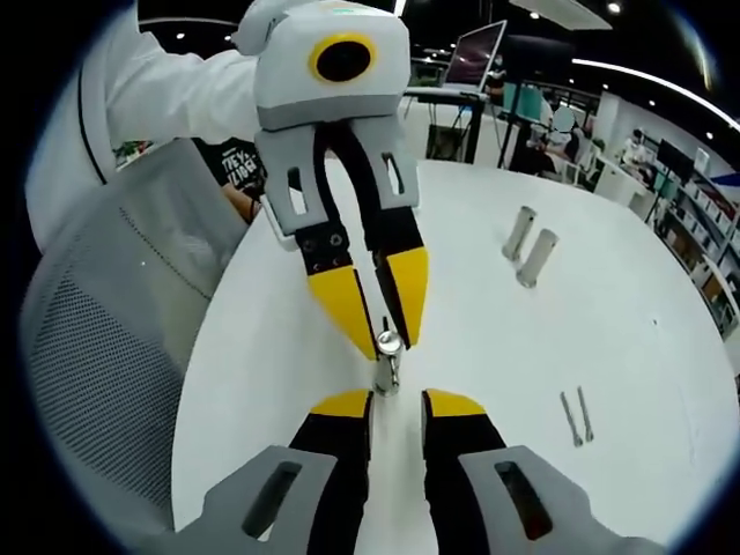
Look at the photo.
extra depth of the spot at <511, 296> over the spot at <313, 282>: 12.5 cm
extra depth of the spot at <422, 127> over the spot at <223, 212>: 137.6 cm
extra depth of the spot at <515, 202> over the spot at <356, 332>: 27.7 cm
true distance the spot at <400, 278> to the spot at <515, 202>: 38.1 cm
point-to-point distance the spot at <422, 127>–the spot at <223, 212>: 184.8 cm
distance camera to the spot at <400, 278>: 11.4 cm
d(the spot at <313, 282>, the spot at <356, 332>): 2.9 cm
